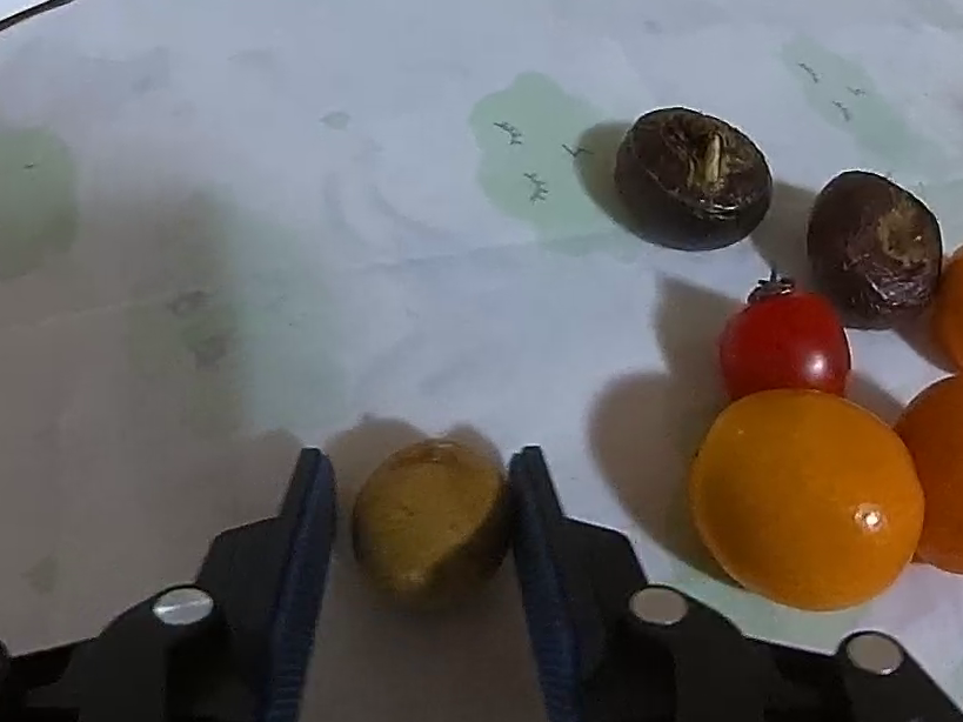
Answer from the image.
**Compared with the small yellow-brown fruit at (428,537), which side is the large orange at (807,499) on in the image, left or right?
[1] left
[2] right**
2

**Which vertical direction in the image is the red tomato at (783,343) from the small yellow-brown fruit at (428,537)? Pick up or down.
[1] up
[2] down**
1

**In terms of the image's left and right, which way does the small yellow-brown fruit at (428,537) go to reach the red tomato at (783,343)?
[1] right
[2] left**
1

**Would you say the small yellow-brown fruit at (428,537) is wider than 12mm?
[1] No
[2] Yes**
2

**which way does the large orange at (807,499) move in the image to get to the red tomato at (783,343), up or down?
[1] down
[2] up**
2

